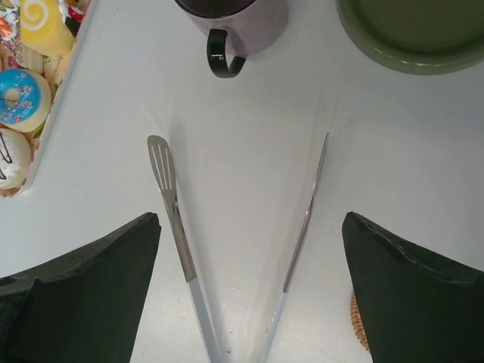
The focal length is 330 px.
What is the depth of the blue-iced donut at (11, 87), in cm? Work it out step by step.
Physical size ≈ 6.4 cm
Edge pixels: (1, 122), (36, 74)
Apparent size = √((36 − 1)² + (122 − 74)²) = 59 px
Depth = focal length × physical size ÷ apparent size = 330 × 6.4 ÷ 59 = 35.8 cm
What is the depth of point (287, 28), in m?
0.319
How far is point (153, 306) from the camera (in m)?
0.342
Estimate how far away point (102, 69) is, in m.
0.363
